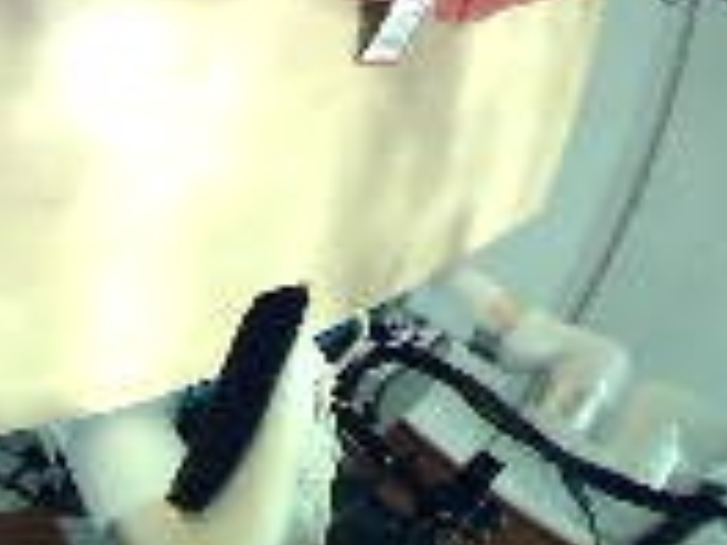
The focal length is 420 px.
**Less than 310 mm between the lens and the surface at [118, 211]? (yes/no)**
Yes

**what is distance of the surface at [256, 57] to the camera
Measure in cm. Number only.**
19.8

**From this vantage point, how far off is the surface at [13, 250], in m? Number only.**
0.170

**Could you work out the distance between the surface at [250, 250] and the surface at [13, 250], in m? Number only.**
0.152

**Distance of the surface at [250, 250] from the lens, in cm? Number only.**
29.1

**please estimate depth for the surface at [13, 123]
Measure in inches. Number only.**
5.2

